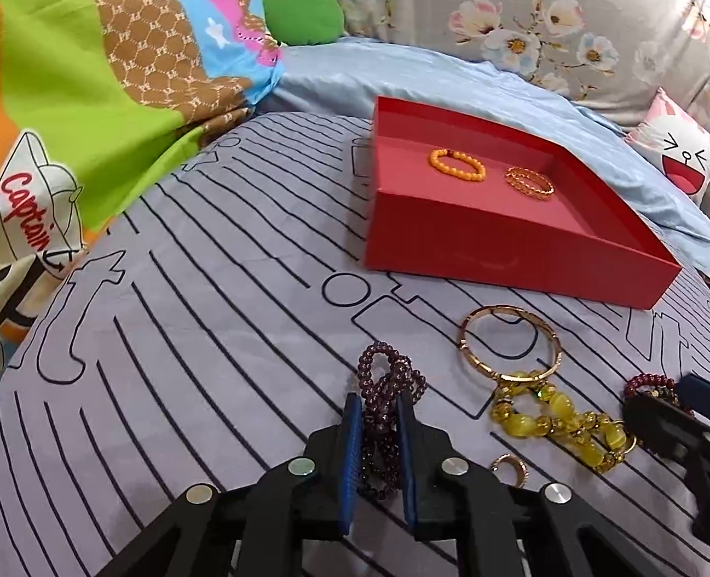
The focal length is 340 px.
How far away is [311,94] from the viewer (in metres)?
0.453

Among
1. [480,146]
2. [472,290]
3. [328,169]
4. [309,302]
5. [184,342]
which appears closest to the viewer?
[184,342]

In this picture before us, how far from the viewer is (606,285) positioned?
0.183 metres

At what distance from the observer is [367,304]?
0.170m

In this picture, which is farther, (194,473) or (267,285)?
(267,285)

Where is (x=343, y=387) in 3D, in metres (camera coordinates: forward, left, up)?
(0.136, 0.005, -0.041)

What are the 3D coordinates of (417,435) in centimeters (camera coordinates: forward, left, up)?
(8.9, -1.8, -4.2)

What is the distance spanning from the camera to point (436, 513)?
6.0cm

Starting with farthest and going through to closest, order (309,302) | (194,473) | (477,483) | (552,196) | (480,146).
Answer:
1. (480,146)
2. (552,196)
3. (309,302)
4. (194,473)
5. (477,483)

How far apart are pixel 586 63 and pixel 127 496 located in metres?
1.512

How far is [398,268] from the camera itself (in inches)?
7.28

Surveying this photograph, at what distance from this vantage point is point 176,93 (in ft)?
1.010

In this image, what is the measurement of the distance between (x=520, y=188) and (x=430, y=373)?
256 millimetres

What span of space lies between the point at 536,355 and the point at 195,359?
16.9cm

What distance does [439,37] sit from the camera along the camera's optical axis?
3.086 feet

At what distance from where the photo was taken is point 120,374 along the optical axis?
122 millimetres

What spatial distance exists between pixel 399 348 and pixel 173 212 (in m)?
0.178

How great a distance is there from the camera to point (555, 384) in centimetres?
14.6

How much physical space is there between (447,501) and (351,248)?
15.7 centimetres

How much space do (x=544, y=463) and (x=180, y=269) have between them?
208 millimetres

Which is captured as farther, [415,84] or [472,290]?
[415,84]

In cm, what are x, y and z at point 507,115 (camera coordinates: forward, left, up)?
(45.3, -23.8, 28.4)

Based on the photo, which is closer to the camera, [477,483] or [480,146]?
[477,483]
